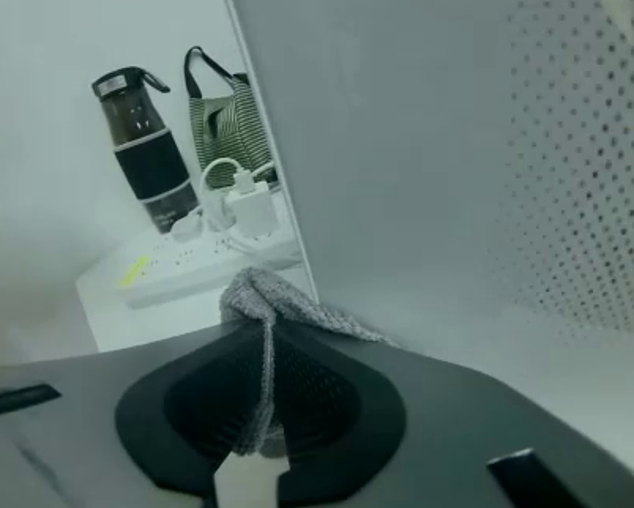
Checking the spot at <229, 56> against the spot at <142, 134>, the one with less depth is the spot at <142, 134>.
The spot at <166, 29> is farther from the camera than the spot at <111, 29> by 0.089 metres.
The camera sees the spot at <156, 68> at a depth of 0.338 metres.
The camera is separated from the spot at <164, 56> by 0.339 metres.
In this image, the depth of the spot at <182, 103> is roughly 0.418 metres.
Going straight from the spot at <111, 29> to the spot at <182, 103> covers 0.234 metres.
